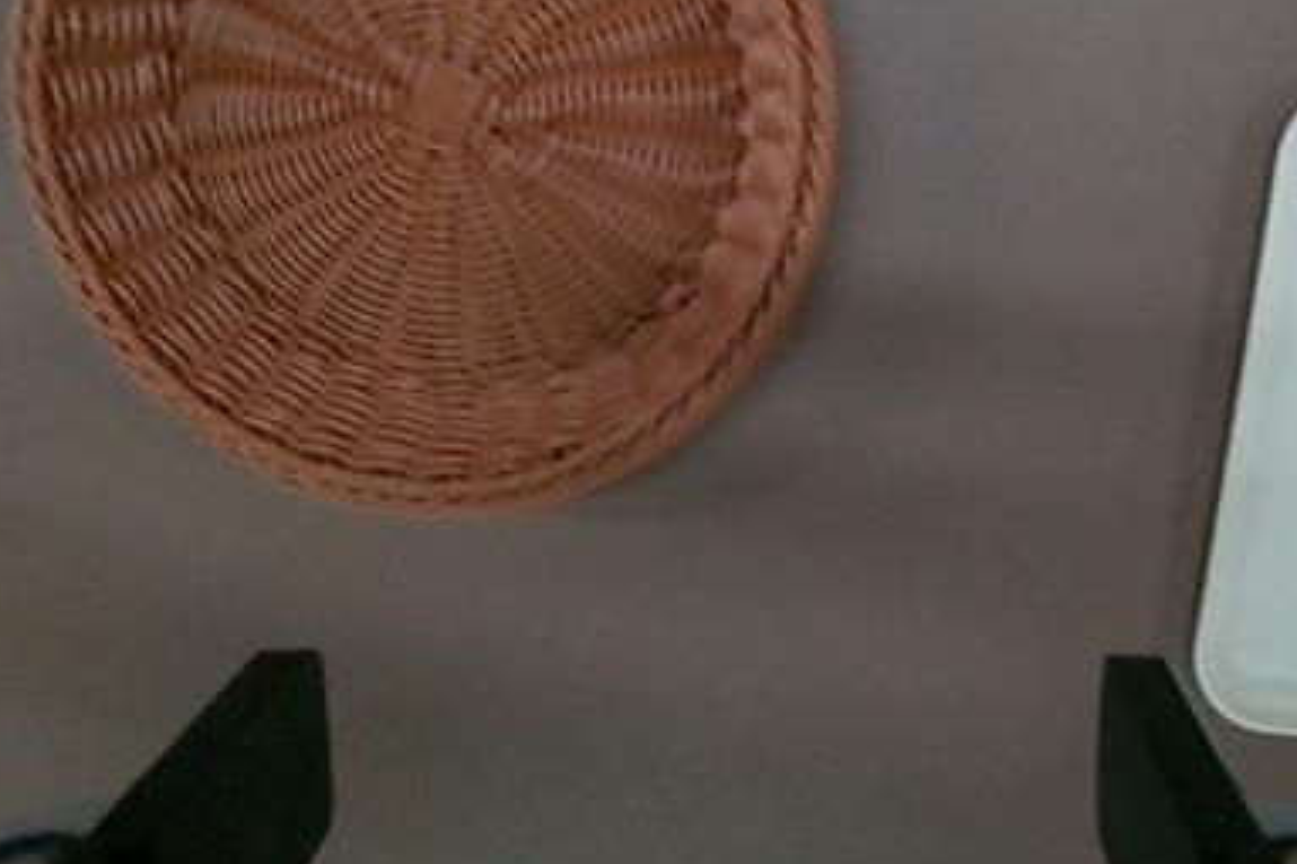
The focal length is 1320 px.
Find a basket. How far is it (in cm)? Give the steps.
Pixel: (424, 62)
Opposite edges: (11, 93), (834, 93)
Apparent size = 834 - 11 = 823 px
Real size ≈ 29.0 cm
Distance = focal length · real size / apparent size = 1320 · 29.0 / 823 = 46.5 cm
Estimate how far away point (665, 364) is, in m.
0.487
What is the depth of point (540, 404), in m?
0.502
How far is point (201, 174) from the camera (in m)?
0.506
